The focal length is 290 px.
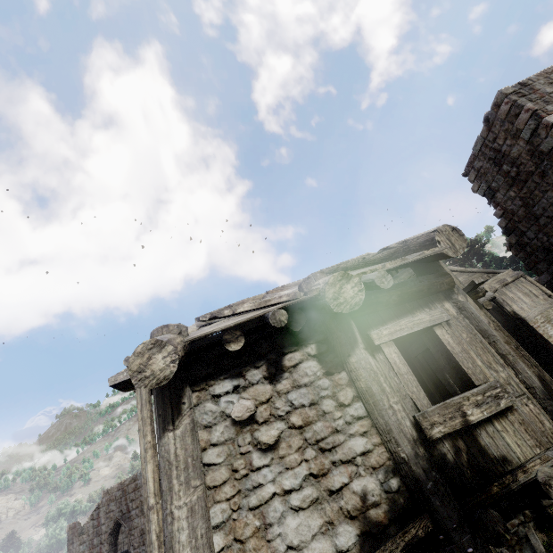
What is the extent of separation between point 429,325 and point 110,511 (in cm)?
2425

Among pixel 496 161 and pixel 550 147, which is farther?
pixel 496 161

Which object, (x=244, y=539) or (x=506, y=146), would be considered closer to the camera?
(x=244, y=539)

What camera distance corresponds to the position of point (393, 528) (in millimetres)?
3027

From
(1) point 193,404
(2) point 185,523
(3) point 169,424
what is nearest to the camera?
(2) point 185,523

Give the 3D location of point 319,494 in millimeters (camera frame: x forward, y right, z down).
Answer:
(3203, 482, 2438)

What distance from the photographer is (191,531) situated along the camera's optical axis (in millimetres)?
2907

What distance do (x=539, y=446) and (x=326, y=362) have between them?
109 inches

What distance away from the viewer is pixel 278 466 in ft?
11.0

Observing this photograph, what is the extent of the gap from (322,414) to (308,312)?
147 cm

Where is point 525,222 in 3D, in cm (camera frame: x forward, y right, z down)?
(1254, 1087, -234)

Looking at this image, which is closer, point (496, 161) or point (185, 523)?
point (185, 523)

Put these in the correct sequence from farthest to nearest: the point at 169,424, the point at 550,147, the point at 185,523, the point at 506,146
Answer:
1. the point at 506,146
2. the point at 550,147
3. the point at 169,424
4. the point at 185,523

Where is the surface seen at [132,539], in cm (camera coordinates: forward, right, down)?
(1740, -879, 1604)

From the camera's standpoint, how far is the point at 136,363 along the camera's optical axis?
10.7 feet

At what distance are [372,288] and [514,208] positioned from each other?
1315cm

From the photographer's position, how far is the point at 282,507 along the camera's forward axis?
313cm

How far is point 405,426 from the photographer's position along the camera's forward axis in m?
3.48

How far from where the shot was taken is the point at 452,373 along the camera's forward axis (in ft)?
14.3

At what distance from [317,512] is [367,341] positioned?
2.26 meters

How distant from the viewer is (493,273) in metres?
20.0

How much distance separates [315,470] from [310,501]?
294mm

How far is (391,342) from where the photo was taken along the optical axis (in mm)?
4358
